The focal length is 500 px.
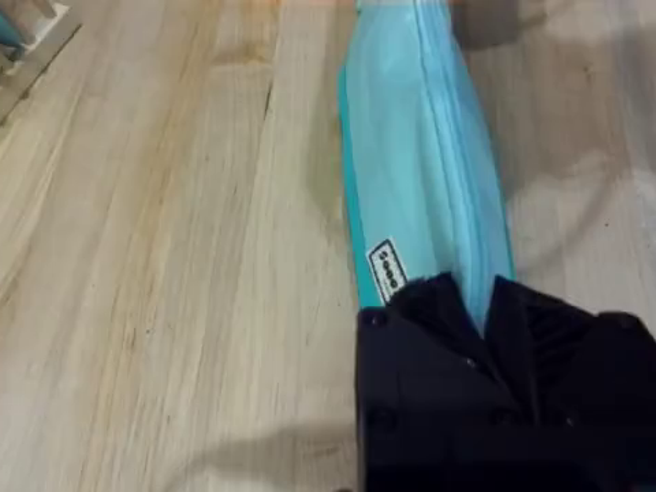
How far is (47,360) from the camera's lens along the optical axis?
285mm

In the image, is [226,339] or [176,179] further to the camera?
[176,179]

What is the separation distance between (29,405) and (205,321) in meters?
0.10

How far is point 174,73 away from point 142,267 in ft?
0.49

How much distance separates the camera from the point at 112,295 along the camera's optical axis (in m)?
0.30

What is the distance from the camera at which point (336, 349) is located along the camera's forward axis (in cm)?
26.6

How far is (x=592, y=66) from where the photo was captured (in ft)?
1.05

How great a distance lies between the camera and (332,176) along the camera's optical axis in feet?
1.02

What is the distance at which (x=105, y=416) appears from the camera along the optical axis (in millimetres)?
268

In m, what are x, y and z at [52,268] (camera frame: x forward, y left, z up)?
(0.308, 0.166, -0.014)

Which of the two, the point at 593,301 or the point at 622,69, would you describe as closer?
the point at 593,301

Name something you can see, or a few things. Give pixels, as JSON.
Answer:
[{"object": "small label", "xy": [387, 271]}]

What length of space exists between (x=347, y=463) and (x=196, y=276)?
0.13 metres

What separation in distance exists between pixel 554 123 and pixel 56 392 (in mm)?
330

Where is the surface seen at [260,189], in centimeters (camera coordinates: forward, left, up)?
(31.3, 4.2, 3.5)

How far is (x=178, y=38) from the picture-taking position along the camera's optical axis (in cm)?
37.5

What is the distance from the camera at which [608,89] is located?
0.31m
